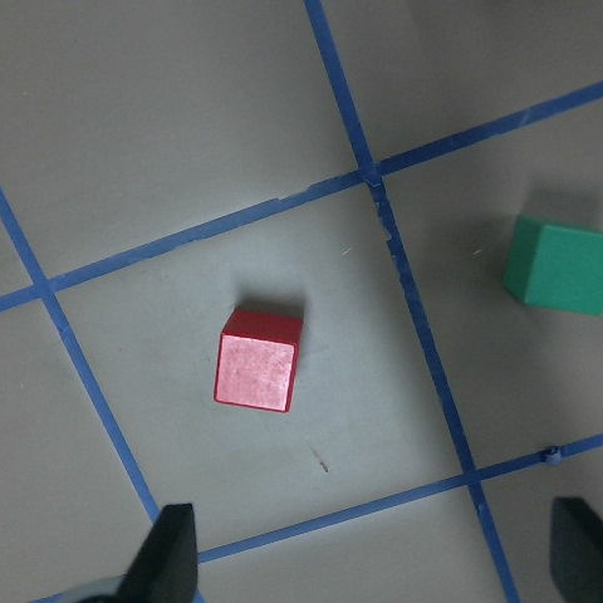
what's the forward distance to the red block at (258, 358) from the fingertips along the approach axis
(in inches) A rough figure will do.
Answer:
about 8 inches
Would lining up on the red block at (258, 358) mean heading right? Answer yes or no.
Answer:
no
